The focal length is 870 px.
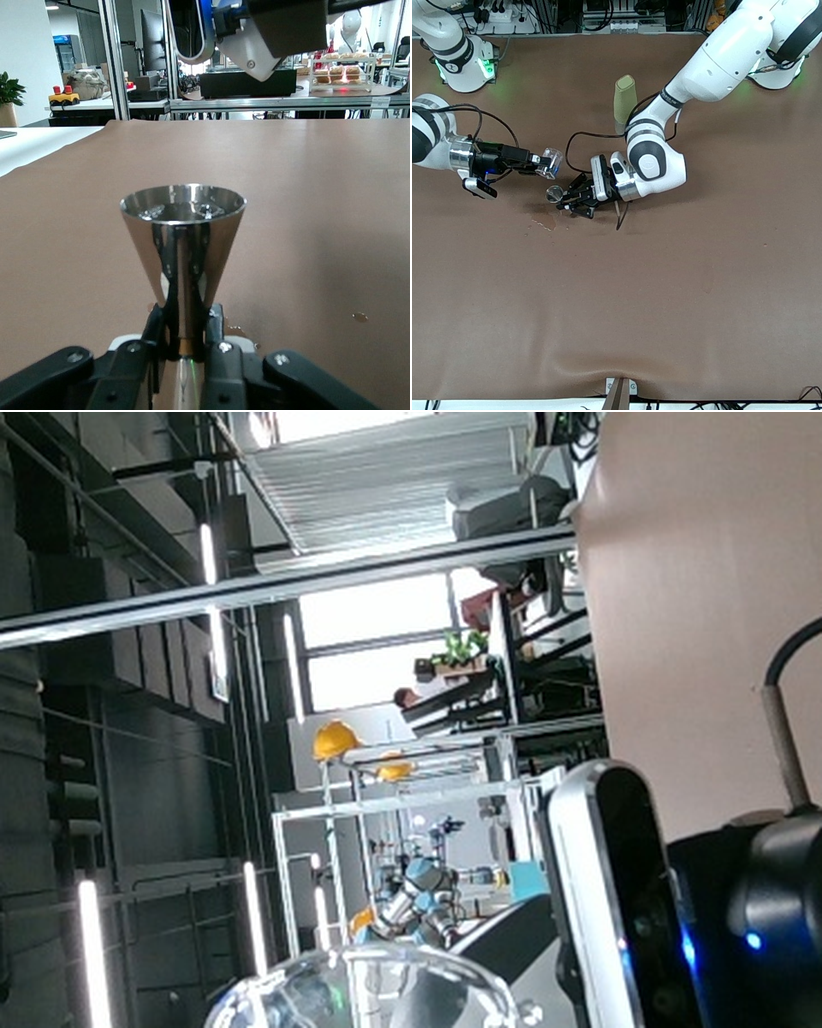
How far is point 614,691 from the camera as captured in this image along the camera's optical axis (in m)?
1.42

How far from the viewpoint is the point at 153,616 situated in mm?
1567

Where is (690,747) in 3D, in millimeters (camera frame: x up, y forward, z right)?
(-31, 978, 318)

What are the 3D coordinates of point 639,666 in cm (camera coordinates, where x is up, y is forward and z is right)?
(7.3, 119.5, 31.5)

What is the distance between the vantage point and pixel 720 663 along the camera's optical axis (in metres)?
0.83

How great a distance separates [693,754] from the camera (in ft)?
3.22

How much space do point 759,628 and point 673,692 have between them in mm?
322

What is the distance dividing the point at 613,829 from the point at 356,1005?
0.292 ft

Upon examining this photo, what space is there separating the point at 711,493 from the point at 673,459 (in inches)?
5.02

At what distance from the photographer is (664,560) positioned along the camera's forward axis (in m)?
1.00

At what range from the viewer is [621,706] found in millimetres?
1365

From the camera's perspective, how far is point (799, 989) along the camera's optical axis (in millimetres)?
209

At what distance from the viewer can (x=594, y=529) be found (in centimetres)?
139.1

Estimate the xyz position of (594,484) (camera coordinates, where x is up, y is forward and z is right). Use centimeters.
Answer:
(35.6, 133.8, 28.0)

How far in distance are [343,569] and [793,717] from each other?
3.278 feet

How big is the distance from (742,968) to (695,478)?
70.6 centimetres

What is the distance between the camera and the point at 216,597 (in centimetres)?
155.1

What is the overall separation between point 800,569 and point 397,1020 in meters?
0.56
